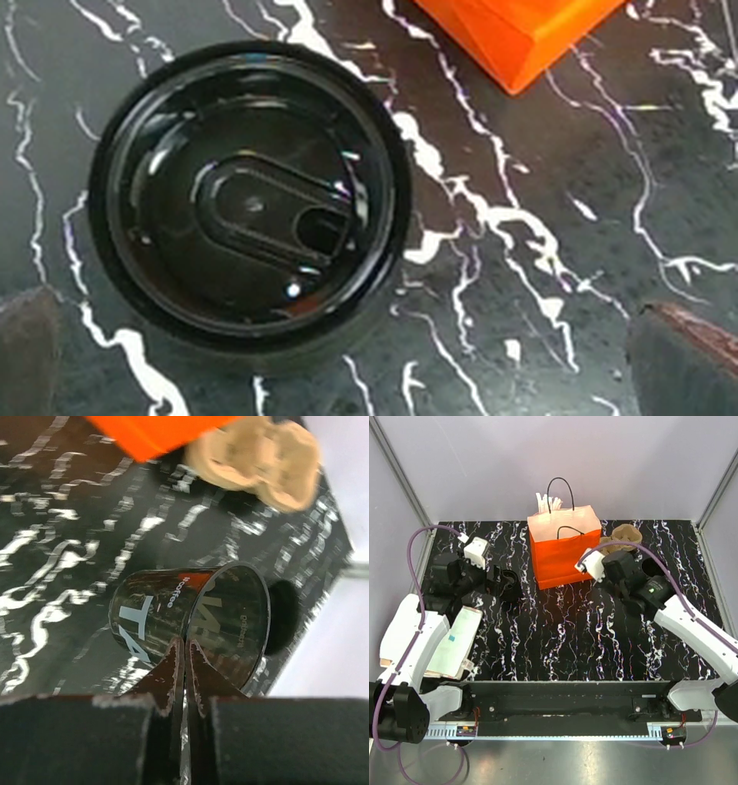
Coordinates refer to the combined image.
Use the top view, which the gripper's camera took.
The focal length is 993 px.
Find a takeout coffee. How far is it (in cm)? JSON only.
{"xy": [252, 229], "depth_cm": 28.7}
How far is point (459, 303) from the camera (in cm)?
35.7
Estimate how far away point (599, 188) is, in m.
0.372
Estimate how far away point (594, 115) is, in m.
0.381
